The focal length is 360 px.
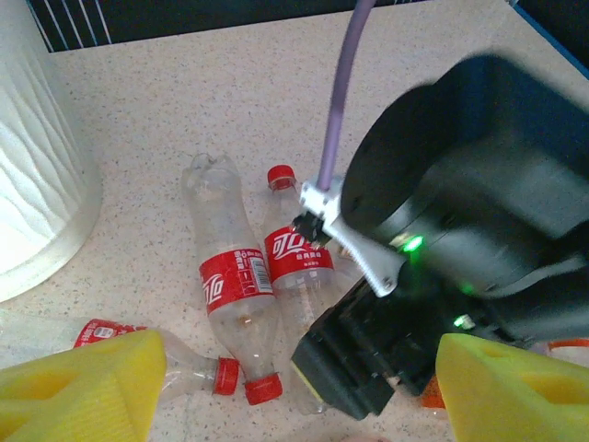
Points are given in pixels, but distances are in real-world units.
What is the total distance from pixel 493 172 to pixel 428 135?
0.021 metres

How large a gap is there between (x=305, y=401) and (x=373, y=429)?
0.220 feet

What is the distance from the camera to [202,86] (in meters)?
0.491

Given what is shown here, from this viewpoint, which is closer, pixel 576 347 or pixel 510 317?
pixel 510 317

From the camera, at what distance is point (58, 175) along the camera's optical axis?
0.281 meters

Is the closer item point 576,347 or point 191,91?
point 576,347

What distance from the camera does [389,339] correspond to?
0.624 feet

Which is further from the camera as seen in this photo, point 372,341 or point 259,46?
point 259,46

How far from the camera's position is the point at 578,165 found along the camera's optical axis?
93 mm

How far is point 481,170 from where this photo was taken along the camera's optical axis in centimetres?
9.6

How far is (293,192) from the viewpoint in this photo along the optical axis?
1.274 feet

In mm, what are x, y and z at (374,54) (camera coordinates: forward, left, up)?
(580, -130, 270)

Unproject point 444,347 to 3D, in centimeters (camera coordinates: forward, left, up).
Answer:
(8.9, -3.7, -3.2)

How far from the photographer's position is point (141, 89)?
1.547 ft

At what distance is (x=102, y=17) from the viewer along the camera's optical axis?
1.550ft

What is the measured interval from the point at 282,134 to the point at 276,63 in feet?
0.457

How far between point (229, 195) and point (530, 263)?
0.979ft

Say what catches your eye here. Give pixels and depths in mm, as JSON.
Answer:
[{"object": "speckled beige table", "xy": [185, 102], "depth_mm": 473}, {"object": "ribbed white bin", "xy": [32, 166], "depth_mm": 248}]
